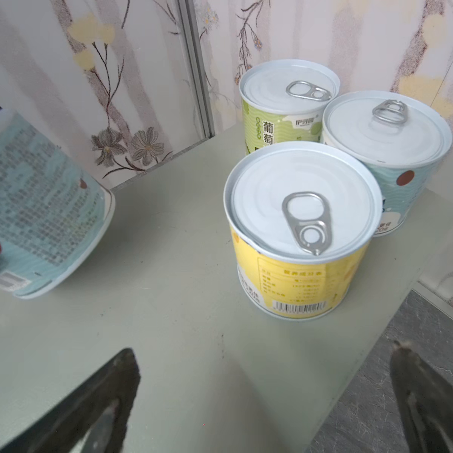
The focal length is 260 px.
In the gripper's own coordinates, how far up or down is the green can located at (287, 90) from its approach axis?
up: 8.1 cm
Seen from my wrist camera, is the blue coconut can located at (380, 126) above or below my line, and how far?
up: 6.3 cm
Forward gap along the tool axis between gripper tips and the green can located at (287, 90)?
14.7 cm
Where do I need to move, side to side and up and down, to be pointing at the yellow fruit-printed can located at (302, 195)?
right: 2.1 cm, then up: 4.0 cm
For the next grasp on the green can located at (287, 90), shift left or shift right?
right
Should you shift left or right to be lined up with the blue coconut can located at (380, 126)?
right
I'd like the distance from the camera to the blue coconut can located at (380, 126).
16.0 cm
How much further along its pointing direction must the tool tip go to reach the level of the yellow fruit-printed can located at (302, 195)?
5.5 cm
